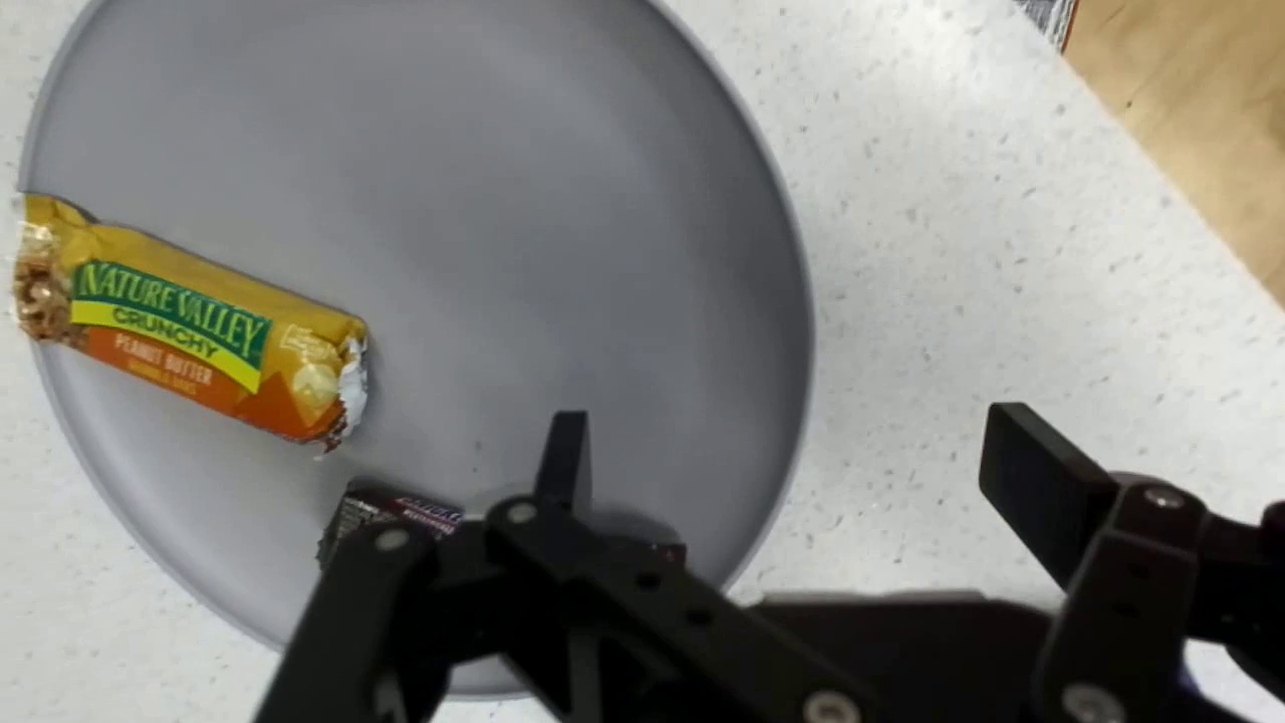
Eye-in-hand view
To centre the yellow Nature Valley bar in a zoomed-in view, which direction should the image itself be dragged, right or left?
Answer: Right.
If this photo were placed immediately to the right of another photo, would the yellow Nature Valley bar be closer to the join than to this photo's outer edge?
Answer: Yes.
